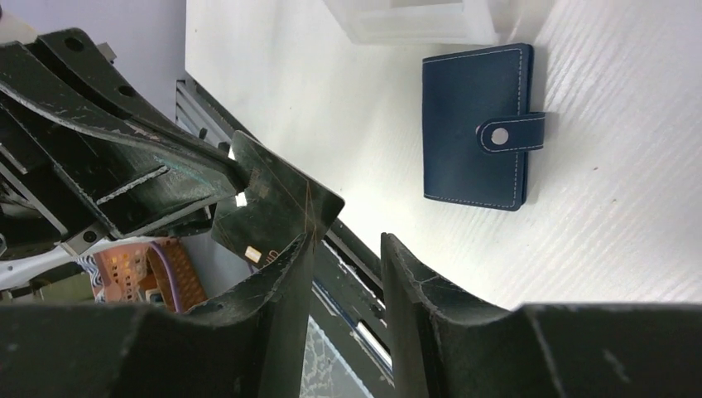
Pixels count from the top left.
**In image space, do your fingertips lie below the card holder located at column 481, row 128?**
yes

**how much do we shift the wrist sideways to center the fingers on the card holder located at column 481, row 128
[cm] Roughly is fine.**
right: 8 centimeters

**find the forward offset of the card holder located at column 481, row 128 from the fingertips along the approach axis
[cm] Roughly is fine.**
~8 centimeters

